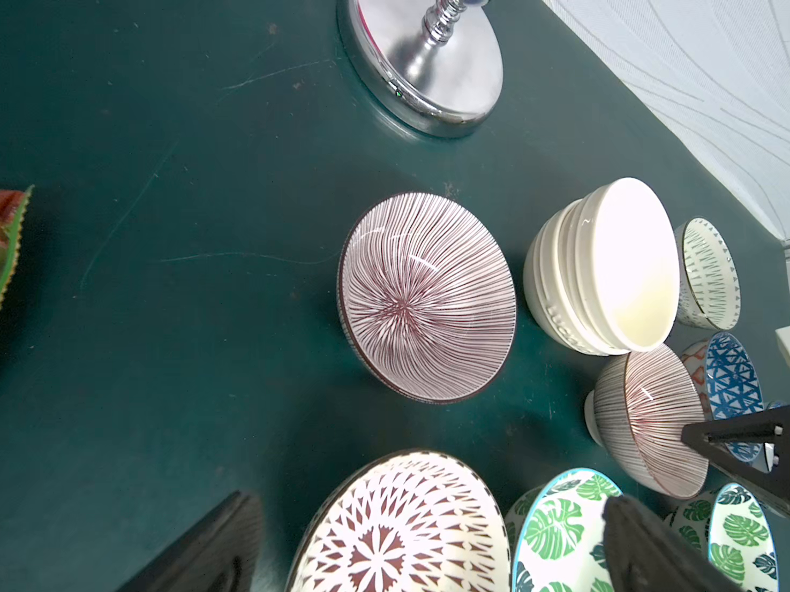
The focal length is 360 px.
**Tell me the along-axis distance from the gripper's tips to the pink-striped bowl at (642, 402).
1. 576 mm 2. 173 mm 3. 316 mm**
2. 173 mm

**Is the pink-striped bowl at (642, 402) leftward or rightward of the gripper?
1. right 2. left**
1. right

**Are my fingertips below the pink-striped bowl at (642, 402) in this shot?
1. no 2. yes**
2. yes

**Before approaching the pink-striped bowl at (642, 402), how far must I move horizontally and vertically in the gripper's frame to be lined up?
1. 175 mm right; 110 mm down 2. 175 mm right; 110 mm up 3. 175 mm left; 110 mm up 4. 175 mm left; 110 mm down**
1. 175 mm right; 110 mm down

